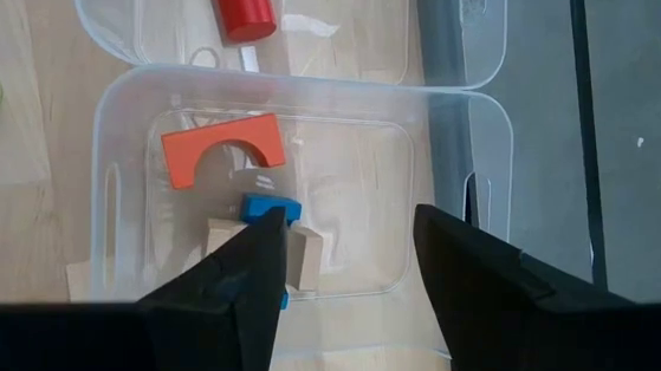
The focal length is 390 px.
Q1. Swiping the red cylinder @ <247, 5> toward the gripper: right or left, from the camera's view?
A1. right

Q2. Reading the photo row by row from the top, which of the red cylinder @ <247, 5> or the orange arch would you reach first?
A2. the red cylinder

